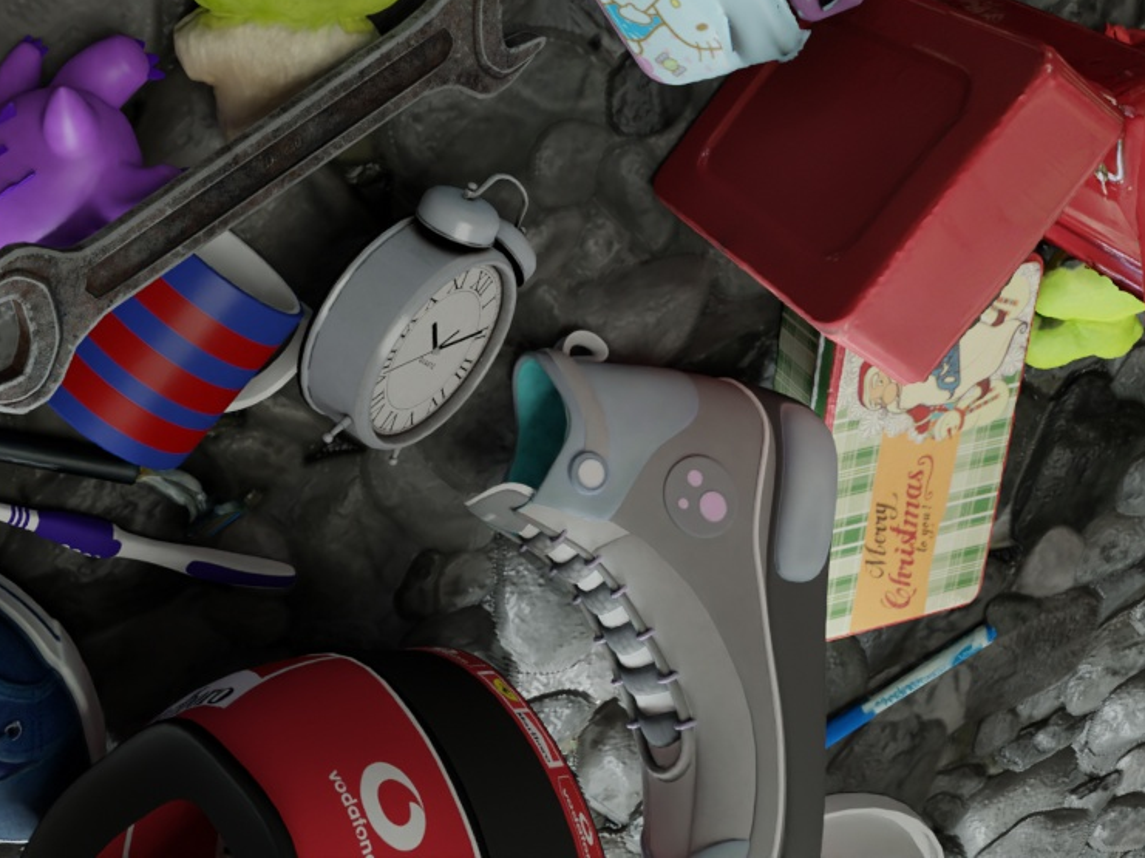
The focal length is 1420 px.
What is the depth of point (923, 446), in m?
0.662
